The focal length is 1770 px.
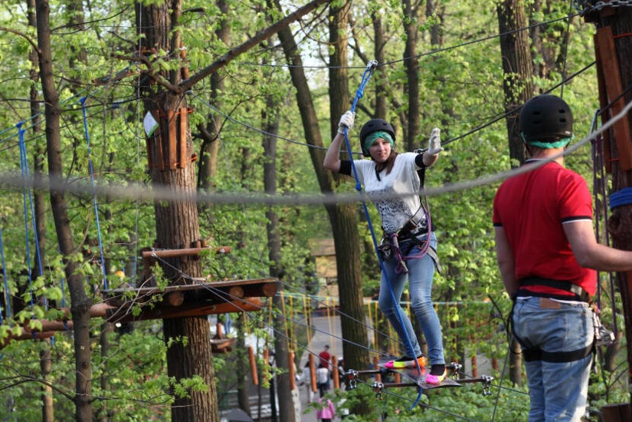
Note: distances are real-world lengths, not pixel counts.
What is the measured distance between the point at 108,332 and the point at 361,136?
20551 mm

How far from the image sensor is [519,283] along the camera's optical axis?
297 inches

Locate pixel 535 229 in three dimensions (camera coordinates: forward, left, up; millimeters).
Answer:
(7159, -887, -73)

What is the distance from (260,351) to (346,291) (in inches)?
635

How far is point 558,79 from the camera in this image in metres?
29.1

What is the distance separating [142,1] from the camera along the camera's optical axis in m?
11.6

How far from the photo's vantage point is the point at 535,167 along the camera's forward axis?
20.5 ft

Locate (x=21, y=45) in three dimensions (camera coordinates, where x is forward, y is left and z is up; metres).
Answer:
(13.84, 2.30, 1.29)

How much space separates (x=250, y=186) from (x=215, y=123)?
11.8 m

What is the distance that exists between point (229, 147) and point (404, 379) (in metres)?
23.3

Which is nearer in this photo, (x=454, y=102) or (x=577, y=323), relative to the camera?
(x=577, y=323)

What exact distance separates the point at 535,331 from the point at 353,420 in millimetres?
17215

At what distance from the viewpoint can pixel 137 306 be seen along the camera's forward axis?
15.3 meters

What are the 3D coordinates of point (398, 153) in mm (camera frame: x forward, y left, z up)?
(12393, -578, 399)

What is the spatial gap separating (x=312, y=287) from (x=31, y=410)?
911 inches

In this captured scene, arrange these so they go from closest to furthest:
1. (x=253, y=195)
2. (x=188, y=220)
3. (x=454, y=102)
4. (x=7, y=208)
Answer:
1. (x=253, y=195)
2. (x=188, y=220)
3. (x=454, y=102)
4. (x=7, y=208)

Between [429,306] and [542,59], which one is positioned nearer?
[429,306]

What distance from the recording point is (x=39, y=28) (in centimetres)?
1397

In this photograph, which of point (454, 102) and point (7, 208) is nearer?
point (454, 102)

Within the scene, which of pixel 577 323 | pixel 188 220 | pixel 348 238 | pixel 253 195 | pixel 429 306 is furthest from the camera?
pixel 348 238

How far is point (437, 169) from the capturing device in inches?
1227

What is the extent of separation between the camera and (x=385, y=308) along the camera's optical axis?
43.4 ft

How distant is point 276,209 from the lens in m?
39.7
